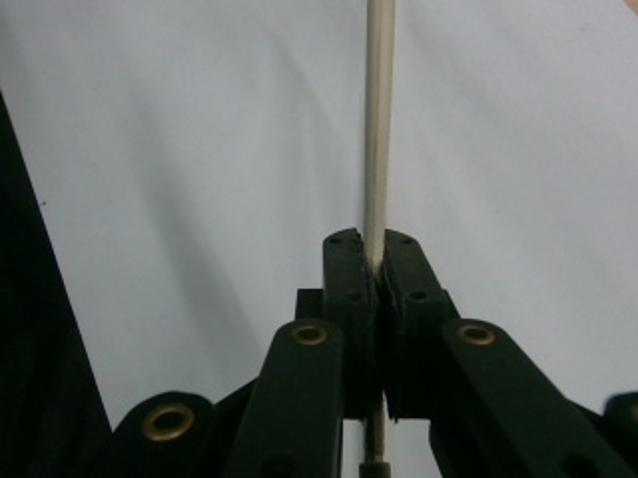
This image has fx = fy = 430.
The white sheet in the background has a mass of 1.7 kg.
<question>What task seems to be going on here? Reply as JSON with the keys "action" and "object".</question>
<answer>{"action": "holding", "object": "thin pale rod"}</answer>
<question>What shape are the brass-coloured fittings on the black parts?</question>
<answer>Round rings</answer>
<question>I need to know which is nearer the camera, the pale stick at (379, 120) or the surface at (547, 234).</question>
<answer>pale stick at (379, 120)</answer>
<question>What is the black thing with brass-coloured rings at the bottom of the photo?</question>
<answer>A robot gripper</answer>
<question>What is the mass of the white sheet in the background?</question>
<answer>1.7 kg</answer>
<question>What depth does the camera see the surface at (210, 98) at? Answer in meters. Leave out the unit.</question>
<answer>0.195</answer>
